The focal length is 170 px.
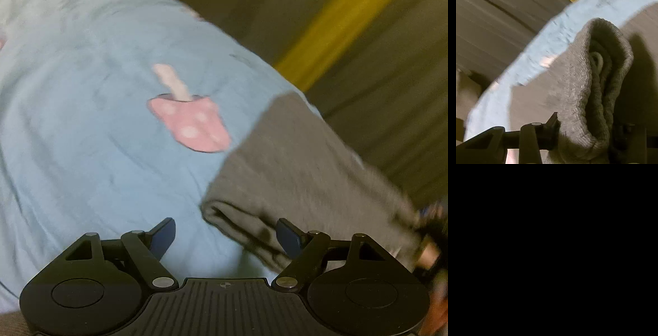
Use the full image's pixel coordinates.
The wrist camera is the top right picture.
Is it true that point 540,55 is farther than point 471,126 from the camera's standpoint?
No

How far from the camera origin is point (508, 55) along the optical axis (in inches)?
63.45

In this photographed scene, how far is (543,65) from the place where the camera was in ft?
1.466

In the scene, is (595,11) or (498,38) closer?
(595,11)

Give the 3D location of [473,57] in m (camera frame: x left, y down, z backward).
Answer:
(0.871, -0.243, -1.642)

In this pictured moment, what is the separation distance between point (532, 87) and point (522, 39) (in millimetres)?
1187

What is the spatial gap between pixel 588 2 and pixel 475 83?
66.05 inches

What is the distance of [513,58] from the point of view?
1.634m

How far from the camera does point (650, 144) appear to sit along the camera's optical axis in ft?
0.263

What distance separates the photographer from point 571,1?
42.38 inches

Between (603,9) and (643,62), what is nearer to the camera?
(643,62)

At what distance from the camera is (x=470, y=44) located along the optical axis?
150.6cm

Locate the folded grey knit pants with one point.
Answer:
[599, 80]

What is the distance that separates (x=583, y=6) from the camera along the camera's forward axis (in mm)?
434

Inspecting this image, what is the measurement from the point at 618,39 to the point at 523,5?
1196mm

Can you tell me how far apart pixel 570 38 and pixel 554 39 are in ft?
0.252

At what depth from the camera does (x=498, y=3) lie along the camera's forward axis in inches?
45.75

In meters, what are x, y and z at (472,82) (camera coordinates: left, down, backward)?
(0.924, 0.011, -1.739)
